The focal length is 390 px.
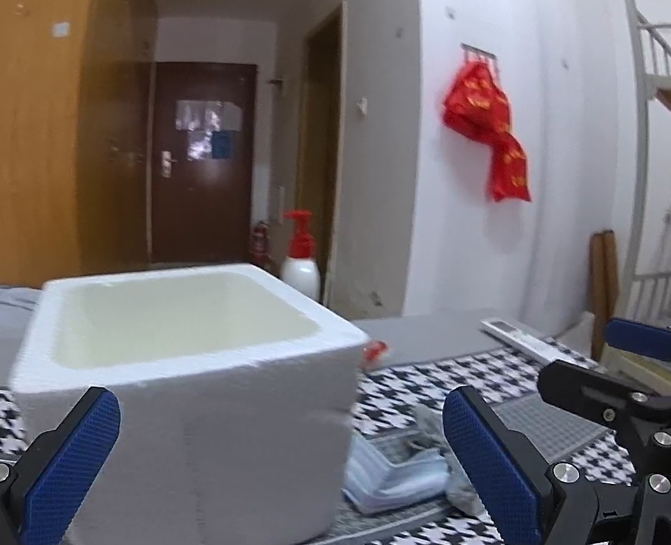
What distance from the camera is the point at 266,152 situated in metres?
3.791

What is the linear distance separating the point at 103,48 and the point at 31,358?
174.2 cm

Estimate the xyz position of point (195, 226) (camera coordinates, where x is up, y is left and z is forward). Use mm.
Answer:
(462, 1387, 3715)

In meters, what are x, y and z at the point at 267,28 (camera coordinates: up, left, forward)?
(2.529, 0.620, 3.439)

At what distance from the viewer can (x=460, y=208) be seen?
1586 millimetres

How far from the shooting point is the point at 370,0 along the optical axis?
1664 mm

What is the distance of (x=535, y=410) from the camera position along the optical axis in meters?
0.416

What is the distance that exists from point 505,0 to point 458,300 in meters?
1.470

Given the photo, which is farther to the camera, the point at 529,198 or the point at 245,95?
the point at 245,95

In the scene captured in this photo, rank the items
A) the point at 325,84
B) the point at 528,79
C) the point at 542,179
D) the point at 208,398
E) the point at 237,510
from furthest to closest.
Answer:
1. the point at 325,84
2. the point at 542,179
3. the point at 528,79
4. the point at 237,510
5. the point at 208,398

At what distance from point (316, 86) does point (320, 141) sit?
1.381 feet

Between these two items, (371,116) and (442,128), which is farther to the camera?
(371,116)

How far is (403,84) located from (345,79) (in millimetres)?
649

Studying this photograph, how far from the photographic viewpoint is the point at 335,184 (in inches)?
90.31

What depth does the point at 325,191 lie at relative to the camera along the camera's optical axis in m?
2.809

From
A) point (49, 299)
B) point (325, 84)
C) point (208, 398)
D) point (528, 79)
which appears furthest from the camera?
point (325, 84)

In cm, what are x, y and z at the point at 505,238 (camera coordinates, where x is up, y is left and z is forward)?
(15.6, -80.9, 172.3)

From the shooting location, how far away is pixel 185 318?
0.986ft

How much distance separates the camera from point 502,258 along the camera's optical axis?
1744 millimetres

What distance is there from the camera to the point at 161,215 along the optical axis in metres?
3.562

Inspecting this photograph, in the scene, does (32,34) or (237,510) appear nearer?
(237,510)

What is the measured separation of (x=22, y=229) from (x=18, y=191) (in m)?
0.145

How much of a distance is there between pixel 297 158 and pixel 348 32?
45.89 inches
